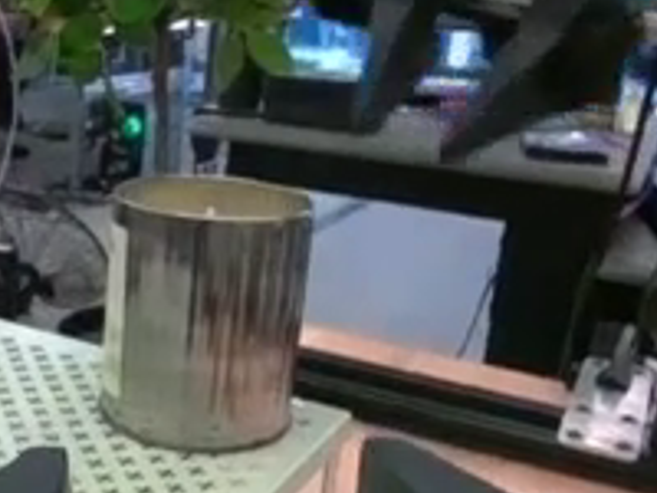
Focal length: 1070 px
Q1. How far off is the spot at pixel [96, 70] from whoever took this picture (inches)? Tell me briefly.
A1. Somewhere near 21.1 inches.

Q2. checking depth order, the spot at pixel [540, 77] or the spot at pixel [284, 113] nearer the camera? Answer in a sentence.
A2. The nearer one is the spot at pixel [540, 77].

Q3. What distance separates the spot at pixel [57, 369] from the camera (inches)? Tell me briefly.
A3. Roughly 17.4 inches from the viewpoint.

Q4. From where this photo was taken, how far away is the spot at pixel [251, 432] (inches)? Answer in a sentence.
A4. The camera is 15.5 inches from the spot at pixel [251, 432].

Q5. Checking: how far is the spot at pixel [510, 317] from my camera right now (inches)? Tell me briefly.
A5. Around 44.2 inches.

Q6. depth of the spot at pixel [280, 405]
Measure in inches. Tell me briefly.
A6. Looks like 16.0 inches.

